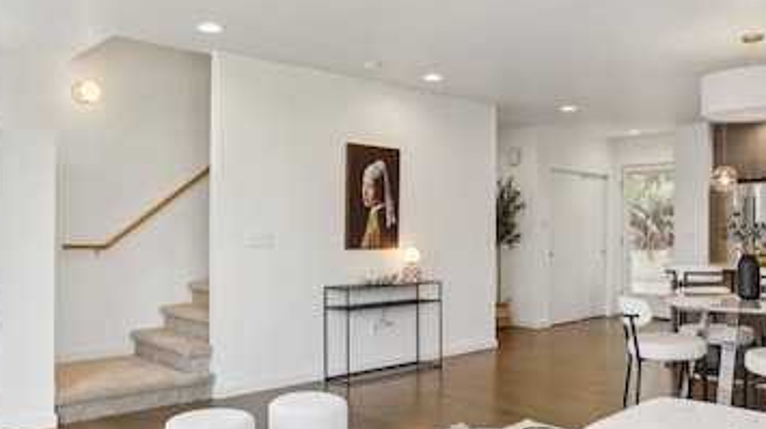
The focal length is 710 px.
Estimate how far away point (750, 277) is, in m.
4.969
